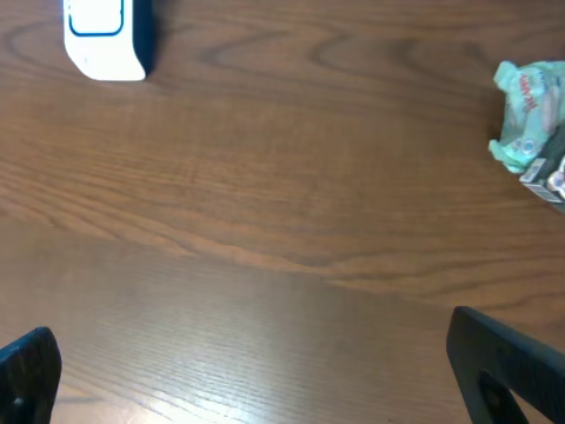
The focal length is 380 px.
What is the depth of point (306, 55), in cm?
45.4
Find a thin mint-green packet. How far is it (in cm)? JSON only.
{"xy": [536, 84], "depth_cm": 36.1}
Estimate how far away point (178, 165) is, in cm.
46.4
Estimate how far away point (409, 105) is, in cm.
42.0
